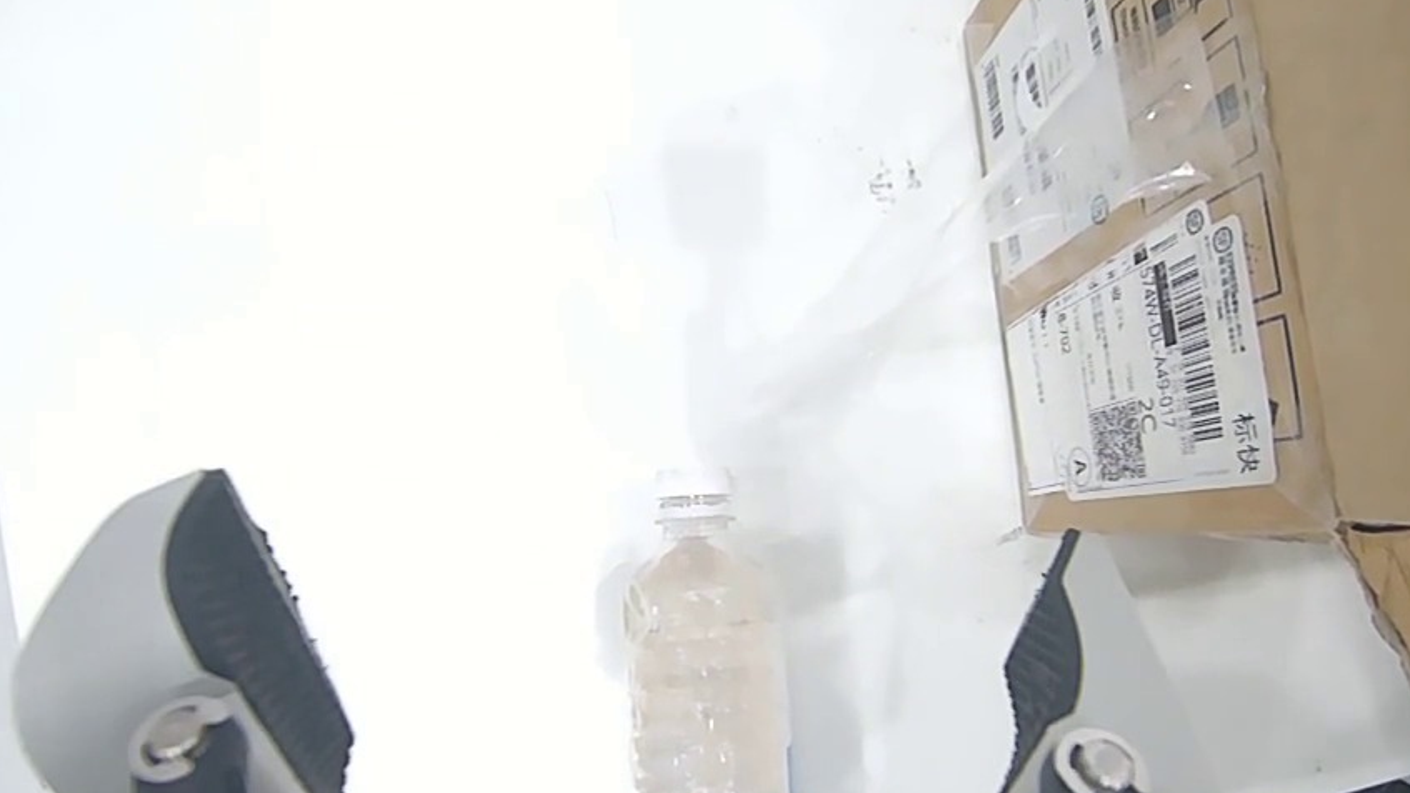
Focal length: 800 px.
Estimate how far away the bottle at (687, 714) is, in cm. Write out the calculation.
Real size ≈ 5.6 cm
Edges: (633, 717), (786, 710)
Apparent size = √((786 − 633)² + (717 − 710)²) = 153 px
Distance = focal length × real size / apparent size = 800 × 5.6 / 153 = 29.3 cm
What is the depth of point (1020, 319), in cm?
33.6
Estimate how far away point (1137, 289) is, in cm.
25.7
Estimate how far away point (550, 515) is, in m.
0.345
